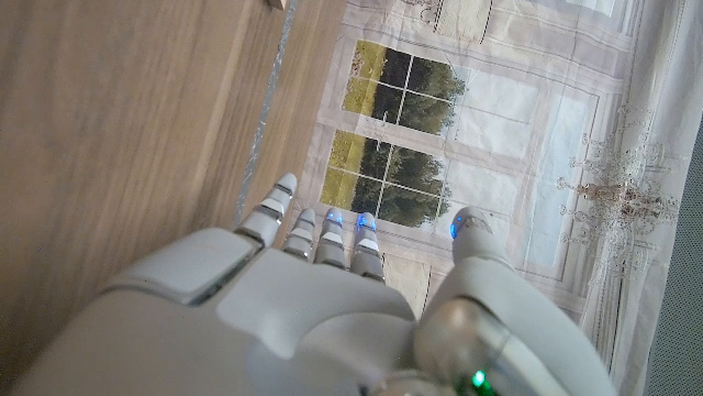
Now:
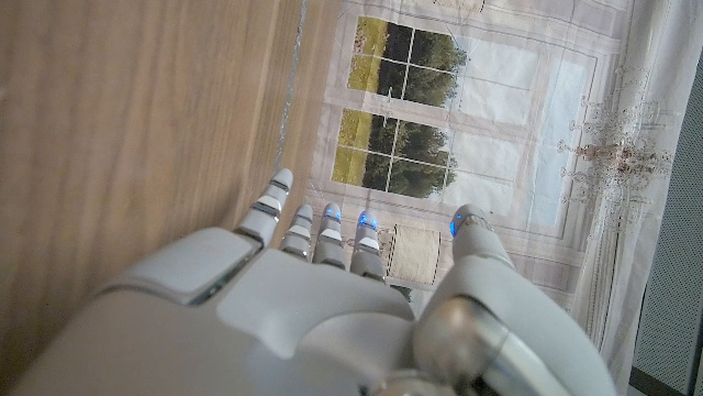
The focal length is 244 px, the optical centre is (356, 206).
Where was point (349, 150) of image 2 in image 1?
[340, 172]
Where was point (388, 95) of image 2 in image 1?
[383, 119]
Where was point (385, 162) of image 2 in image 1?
[376, 187]
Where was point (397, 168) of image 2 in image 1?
[388, 194]
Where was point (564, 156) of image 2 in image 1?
[564, 194]
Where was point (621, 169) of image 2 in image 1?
[624, 211]
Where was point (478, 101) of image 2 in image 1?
[475, 131]
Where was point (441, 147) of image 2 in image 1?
[435, 176]
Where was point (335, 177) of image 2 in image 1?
[323, 199]
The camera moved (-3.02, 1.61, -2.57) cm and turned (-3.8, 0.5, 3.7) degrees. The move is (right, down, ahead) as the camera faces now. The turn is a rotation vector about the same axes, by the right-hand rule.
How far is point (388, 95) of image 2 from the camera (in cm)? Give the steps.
In image 1: (383, 119)
Lens distortion: small, but non-square pixels can throw off triangulation
Depth by eye ≈ 54.5 cm
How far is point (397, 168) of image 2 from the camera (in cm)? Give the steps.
In image 1: (388, 194)
Lens distortion: small
Corrected for the turn = (388, 194) rotated by (3.8, -0.5, -3.7) degrees = (385, 176)
Shift in x = 385 - 397 = -12 px
Pixels from centre = 385 - 356 = 29 px
Depth = (focal length · move right - pixels from centre · move ahead) / shift = (244 · (-3.02) - 29 · (-2.57)) / (-12) = (-736.88 - (-74.53)) / (-12) = -662.35 / (-12) = 55.2 cm
